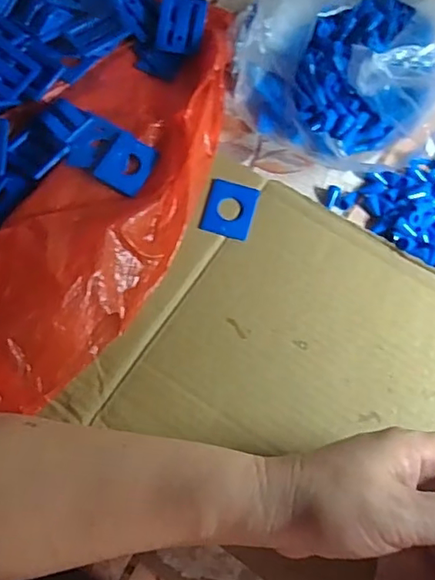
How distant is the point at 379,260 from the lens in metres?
0.37

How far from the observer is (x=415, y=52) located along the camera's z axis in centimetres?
36.6

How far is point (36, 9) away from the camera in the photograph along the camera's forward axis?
0.43 metres

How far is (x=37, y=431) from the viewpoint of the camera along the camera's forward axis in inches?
10.72

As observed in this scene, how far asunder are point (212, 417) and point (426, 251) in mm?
184

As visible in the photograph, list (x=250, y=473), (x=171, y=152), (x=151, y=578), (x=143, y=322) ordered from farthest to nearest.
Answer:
(x=171, y=152), (x=143, y=322), (x=151, y=578), (x=250, y=473)

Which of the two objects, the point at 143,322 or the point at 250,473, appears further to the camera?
the point at 143,322

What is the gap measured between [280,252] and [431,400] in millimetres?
136

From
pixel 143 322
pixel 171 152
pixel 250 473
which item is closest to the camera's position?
pixel 250 473

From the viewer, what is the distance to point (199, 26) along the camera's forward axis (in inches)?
17.06

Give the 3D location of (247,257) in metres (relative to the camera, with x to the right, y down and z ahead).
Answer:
(0.020, -0.022, 0.372)

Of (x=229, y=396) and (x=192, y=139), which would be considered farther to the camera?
(x=192, y=139)

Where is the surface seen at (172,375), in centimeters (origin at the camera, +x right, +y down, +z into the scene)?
(-2.8, 5.3, 34.0)

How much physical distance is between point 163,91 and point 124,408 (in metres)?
0.24

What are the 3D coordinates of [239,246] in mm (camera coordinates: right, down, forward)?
(15, -29, 375)

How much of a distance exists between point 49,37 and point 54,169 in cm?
12.0

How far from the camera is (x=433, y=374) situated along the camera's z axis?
348 millimetres

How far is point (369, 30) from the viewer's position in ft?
1.41

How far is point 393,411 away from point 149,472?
16.3 cm

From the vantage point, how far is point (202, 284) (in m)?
0.37

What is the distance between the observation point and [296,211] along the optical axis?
386 mm

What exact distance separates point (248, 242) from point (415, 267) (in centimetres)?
11.4
